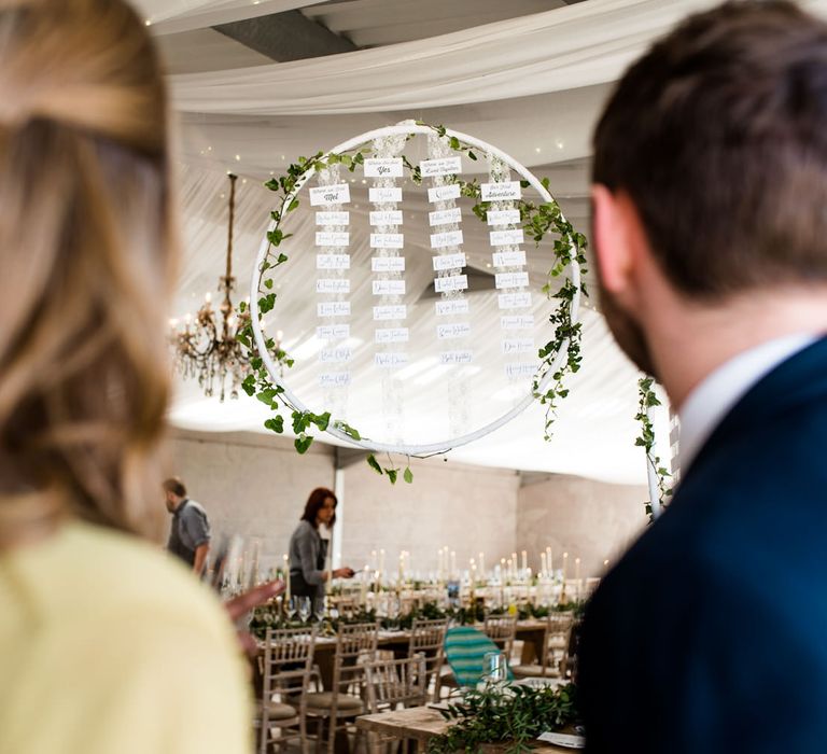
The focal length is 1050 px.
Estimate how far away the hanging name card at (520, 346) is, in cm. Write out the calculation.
Edges: (502, 347), (534, 345)
Real span ≈ 9.8 cm
Span in the image = √((534 − 502)² + (347 − 345)²) = 32 px
Distance from the camera = focal length × real span ÷ span in the image = 1050 × 9.8 ÷ 32 = 321.6 cm
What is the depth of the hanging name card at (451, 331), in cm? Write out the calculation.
Edges: (437, 332), (469, 329)
Real span ≈ 10.0 cm
Span in the image = √((469 − 437)² + (332 − 329)²) = 32 px
Distance from the camera = focal length × real span ÷ span in the image = 1050 × 10.0 ÷ 32 = 328.1 cm
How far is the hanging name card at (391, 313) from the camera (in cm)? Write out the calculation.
Edges: (373, 313), (406, 312)
Real span ≈ 10.4 cm
Span in the image = √((406 − 373)² + (313 − 312)²) = 33 px
Distance from the camera = focal length × real span ÷ span in the image = 1050 × 10.4 ÷ 33 = 330.9 cm
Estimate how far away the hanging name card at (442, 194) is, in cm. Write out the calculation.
Edges: (427, 195), (460, 191)
Real span ≈ 10.3 cm
Span in the image = √((460 − 427)² + (195 − 191)²) = 33 px
Distance from the camera = focal length × real span ÷ span in the image = 1050 × 10.3 ÷ 33 = 327.7 cm
